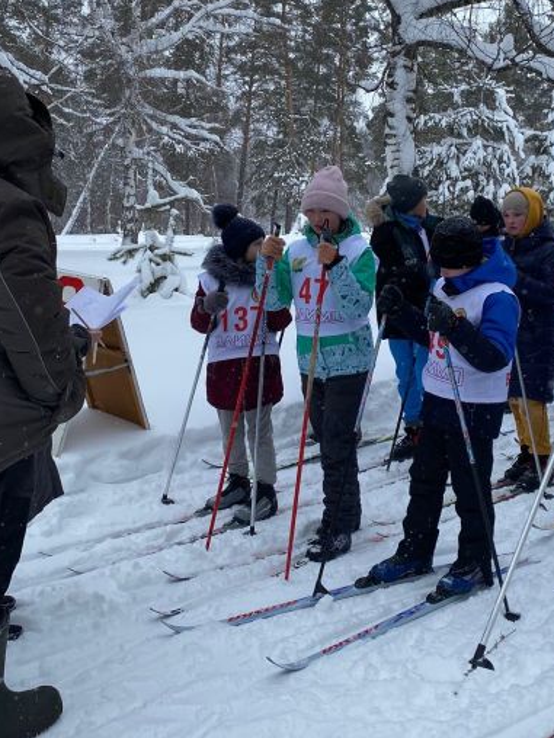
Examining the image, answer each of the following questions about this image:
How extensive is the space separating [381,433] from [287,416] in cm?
83

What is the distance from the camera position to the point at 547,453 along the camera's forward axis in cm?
540

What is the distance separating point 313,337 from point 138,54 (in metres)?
10.5

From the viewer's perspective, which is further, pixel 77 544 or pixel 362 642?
pixel 77 544

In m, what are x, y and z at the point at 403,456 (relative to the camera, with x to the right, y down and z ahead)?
(0.97, 0.65, 6.11)

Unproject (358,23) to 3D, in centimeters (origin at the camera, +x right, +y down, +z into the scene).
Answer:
(146, -631, 1373)

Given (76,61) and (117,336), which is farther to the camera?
(76,61)

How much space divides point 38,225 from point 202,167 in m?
30.2

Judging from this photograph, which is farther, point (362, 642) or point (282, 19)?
point (282, 19)

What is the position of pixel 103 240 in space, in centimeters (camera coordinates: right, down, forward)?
(-459, -347, 2140)

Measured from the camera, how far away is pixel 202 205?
12.0 metres

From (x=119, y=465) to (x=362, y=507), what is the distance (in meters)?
1.81

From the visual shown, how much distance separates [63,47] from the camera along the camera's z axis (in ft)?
40.0

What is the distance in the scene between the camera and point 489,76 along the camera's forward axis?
6182 mm

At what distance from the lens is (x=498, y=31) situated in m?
6.61

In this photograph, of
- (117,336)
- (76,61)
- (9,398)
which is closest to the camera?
(9,398)

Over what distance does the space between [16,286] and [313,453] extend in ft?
12.5

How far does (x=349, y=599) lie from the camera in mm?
3977

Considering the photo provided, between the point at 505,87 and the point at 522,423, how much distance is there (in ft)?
53.1

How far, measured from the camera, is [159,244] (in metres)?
8.88

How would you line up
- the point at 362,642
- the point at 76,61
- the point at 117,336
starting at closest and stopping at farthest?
the point at 362,642 → the point at 117,336 → the point at 76,61

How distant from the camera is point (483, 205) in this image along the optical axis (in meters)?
5.00

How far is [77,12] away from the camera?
14.0 metres
